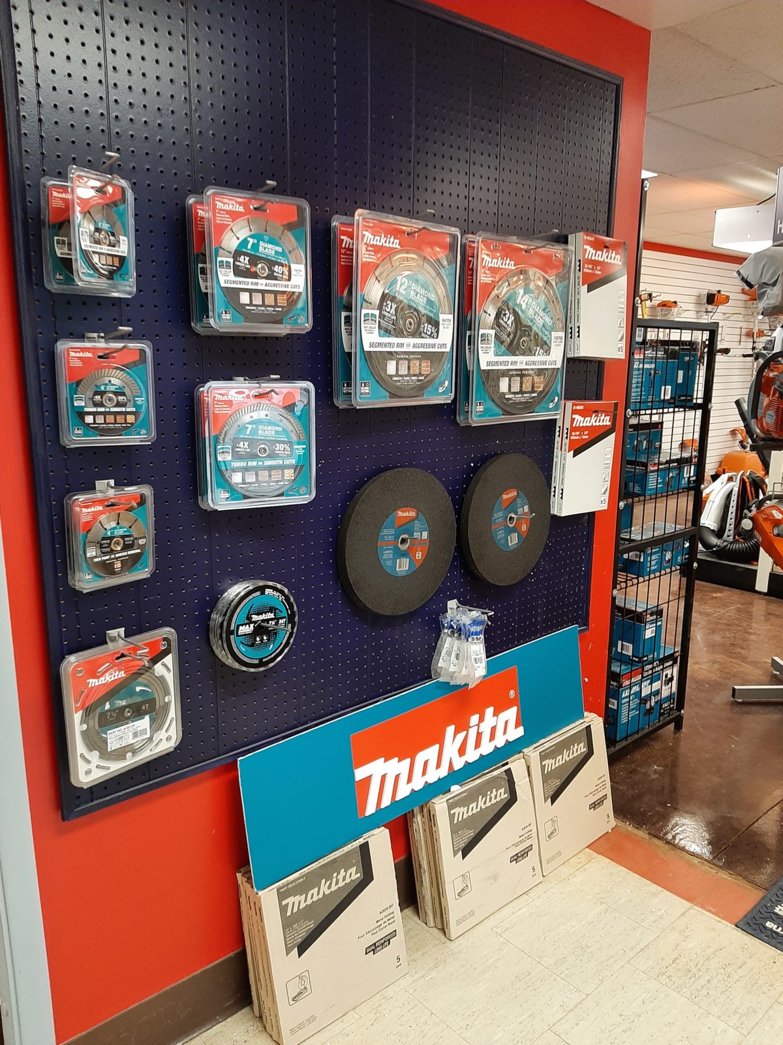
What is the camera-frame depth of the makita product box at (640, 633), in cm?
298.5
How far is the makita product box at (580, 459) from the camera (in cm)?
226.0
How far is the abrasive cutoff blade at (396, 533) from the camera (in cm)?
186.2
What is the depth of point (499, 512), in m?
2.102
